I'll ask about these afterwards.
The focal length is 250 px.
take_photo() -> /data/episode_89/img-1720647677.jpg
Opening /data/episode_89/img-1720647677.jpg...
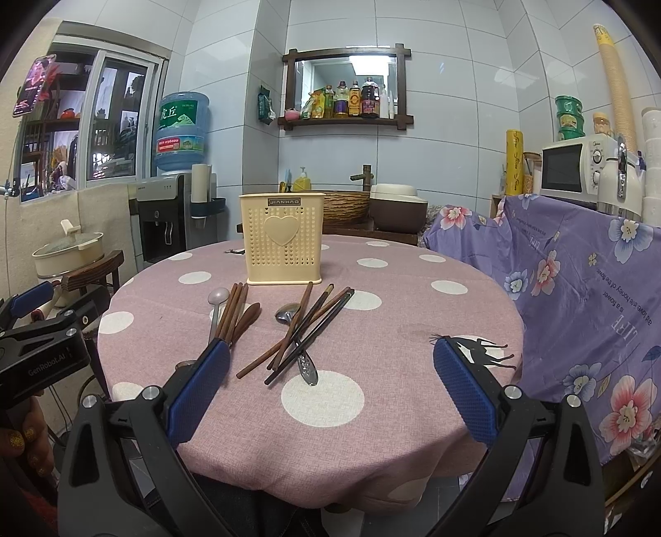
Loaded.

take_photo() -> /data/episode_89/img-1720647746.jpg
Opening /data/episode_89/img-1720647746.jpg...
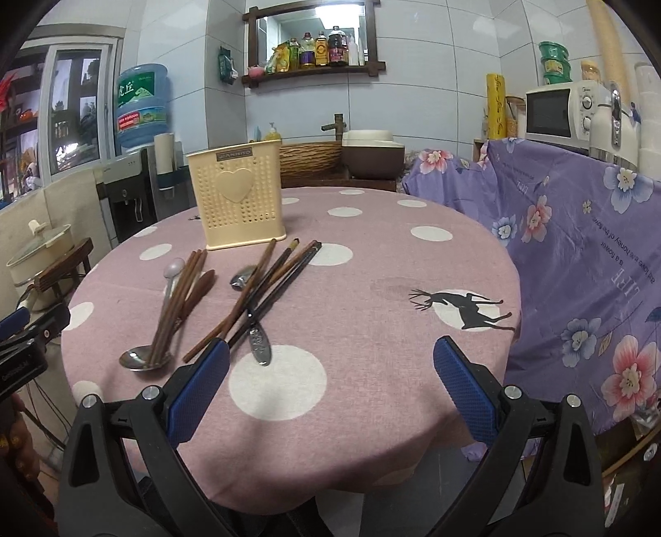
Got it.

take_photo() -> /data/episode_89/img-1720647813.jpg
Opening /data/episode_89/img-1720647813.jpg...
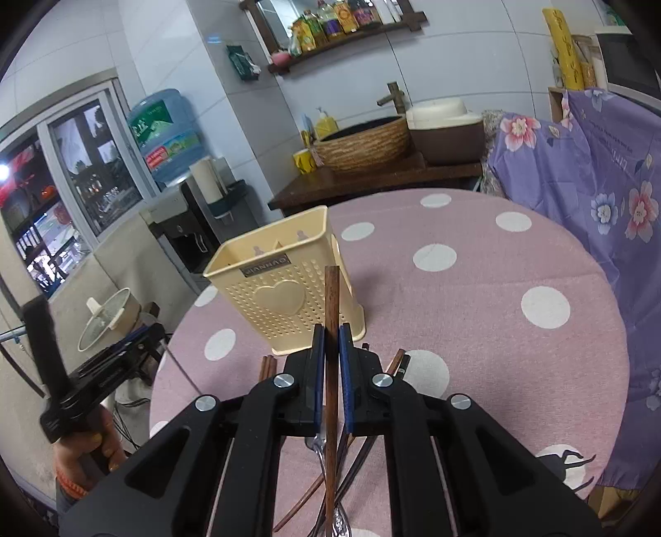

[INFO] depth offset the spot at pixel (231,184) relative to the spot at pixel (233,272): 72.9 cm
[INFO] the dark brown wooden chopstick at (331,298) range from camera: 12.3 cm
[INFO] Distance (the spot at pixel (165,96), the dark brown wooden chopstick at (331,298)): 108.7 cm
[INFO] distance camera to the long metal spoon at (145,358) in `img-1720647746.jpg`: 14.9 cm
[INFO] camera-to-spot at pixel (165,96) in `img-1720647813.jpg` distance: 66.5 cm
